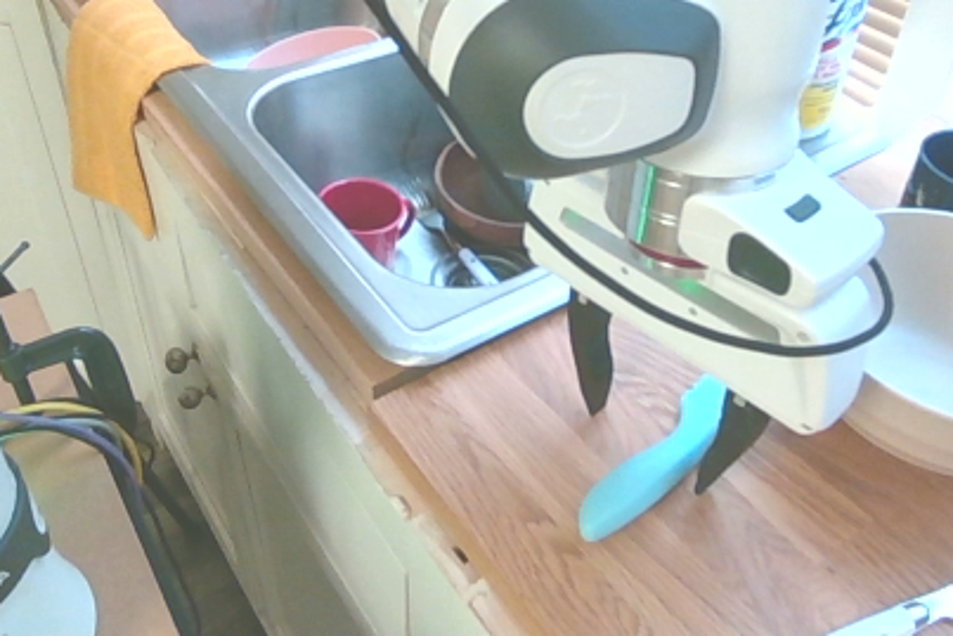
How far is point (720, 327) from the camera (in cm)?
46.2
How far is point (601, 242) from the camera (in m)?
0.51
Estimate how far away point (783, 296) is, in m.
0.41
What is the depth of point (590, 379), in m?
0.57
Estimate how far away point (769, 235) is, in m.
0.41
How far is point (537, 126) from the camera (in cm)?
35.9
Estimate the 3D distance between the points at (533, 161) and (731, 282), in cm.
12.7
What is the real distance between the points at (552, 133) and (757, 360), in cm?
17.5
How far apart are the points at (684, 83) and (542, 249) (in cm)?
20.4
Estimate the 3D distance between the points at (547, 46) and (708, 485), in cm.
30.2
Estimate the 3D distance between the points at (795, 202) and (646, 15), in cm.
13.3
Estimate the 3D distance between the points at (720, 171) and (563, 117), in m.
0.09
